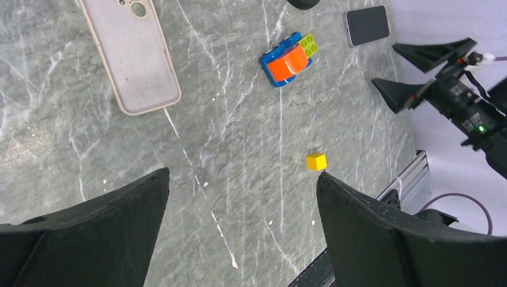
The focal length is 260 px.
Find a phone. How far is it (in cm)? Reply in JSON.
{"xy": [124, 24], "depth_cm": 29.9}
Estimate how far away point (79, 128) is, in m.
0.282
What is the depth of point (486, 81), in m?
0.563
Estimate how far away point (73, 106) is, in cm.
27.8
